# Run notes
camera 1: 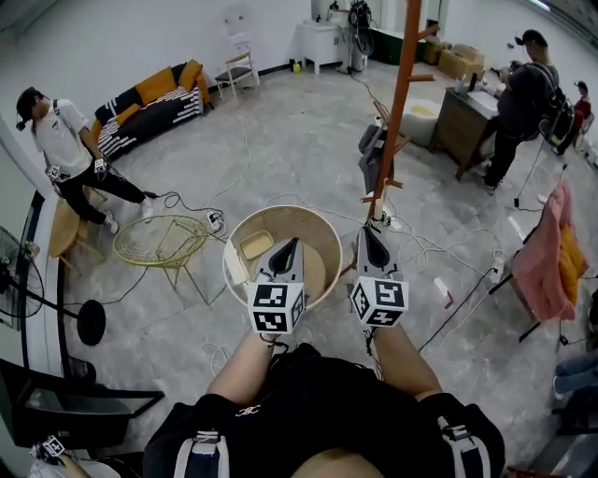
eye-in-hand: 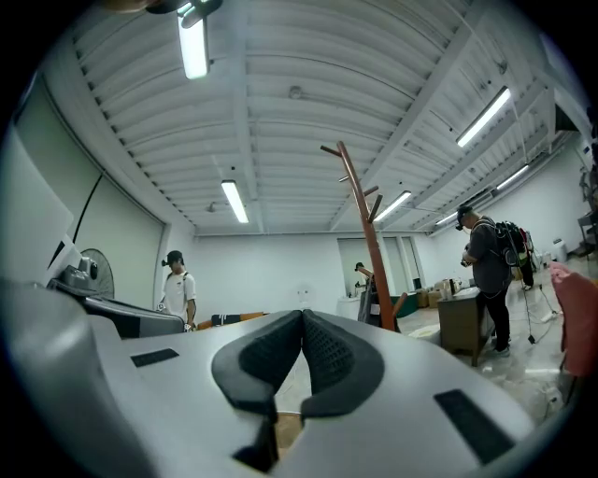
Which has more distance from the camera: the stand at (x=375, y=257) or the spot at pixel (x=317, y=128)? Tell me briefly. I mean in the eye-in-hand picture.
The spot at pixel (x=317, y=128) sits farther back.
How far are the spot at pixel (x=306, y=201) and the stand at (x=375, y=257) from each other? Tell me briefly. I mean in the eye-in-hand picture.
I'd say 3.31 m.
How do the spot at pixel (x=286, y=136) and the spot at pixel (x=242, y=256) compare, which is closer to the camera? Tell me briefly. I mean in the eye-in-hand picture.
Looks like the spot at pixel (x=286, y=136).
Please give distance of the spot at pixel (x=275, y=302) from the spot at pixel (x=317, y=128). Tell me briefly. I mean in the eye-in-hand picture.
Straight line: 4.36 m.
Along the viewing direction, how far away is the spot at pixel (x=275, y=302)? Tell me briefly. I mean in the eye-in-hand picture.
Approximately 4.07 m.
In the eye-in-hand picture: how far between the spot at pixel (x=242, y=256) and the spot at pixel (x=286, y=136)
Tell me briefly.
They're about 3.65 m apart.
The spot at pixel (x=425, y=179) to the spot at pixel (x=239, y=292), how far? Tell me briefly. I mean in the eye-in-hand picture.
Roughly 6.14 m.
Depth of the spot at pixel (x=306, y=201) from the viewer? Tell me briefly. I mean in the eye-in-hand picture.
About 3.53 m from the camera.
